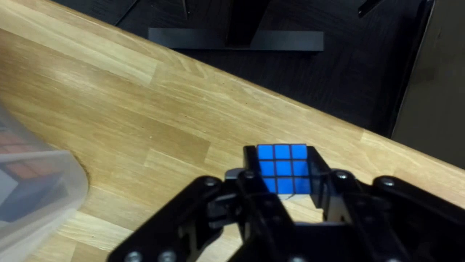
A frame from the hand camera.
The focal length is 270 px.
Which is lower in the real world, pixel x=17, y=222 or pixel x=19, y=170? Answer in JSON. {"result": "pixel x=19, y=170"}
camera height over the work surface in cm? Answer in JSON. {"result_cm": 26.3}
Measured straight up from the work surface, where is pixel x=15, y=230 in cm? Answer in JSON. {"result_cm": 10.5}
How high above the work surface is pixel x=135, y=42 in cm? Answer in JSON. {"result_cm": 0.0}
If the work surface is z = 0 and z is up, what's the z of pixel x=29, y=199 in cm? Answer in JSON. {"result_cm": 8.4}
